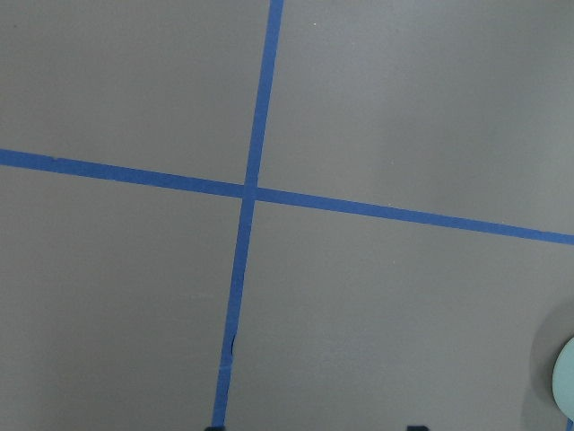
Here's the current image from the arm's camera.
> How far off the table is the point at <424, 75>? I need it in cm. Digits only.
0.0
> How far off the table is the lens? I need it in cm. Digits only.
31.0
